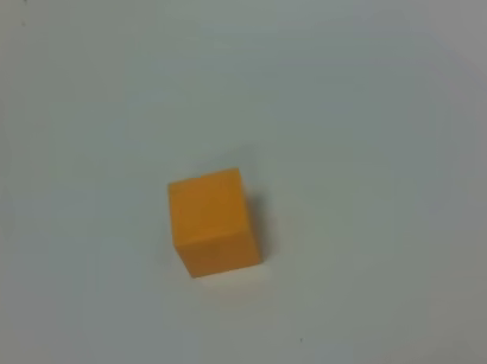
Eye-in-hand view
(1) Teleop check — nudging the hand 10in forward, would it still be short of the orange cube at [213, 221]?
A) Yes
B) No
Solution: B
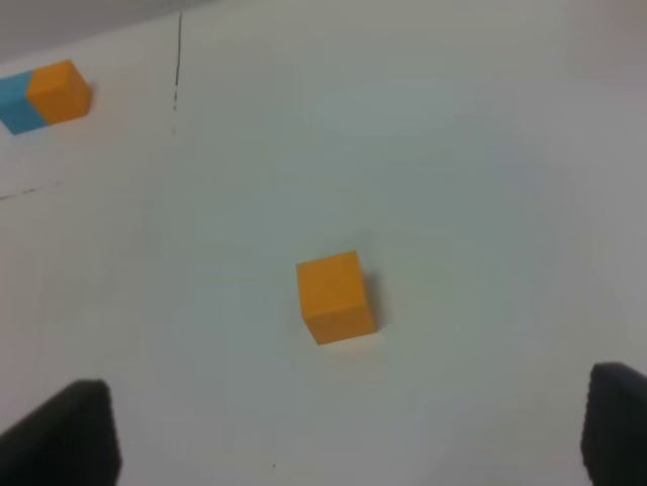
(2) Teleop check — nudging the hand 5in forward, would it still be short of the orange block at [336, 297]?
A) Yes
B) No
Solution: A
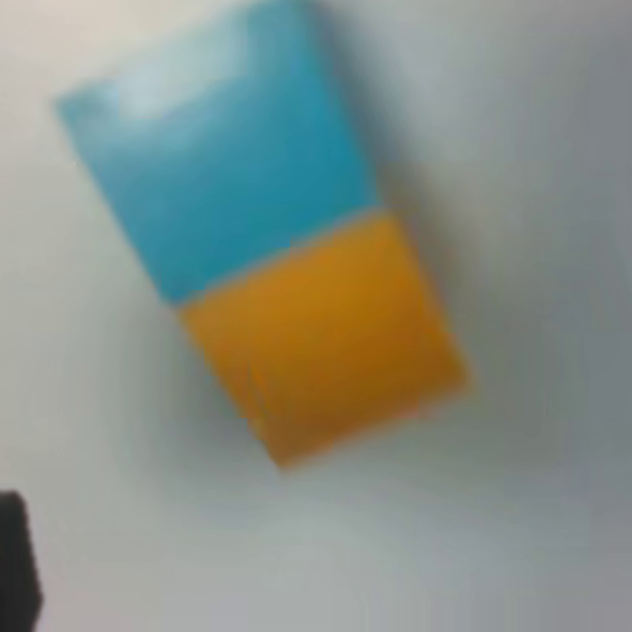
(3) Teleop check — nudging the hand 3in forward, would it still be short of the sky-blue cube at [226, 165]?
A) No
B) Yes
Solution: A
